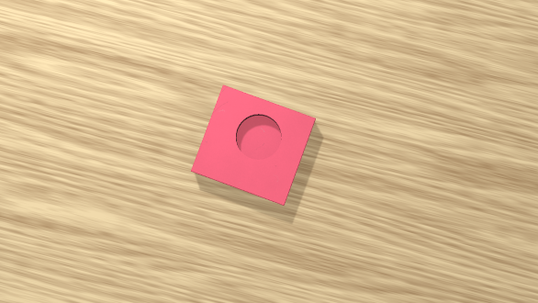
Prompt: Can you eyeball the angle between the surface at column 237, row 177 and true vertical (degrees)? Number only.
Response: 90

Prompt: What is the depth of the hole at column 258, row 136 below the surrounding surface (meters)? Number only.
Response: 0.007

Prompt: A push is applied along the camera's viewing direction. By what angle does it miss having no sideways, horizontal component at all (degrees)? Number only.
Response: 3

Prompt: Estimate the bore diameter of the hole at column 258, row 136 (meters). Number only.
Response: 0.029

